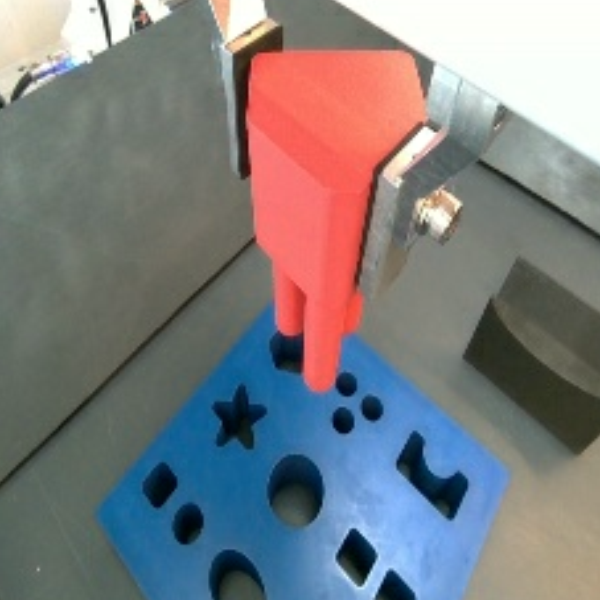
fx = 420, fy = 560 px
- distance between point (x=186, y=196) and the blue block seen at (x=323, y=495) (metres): 0.281
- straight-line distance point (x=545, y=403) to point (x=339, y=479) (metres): 0.208
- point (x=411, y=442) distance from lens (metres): 0.351
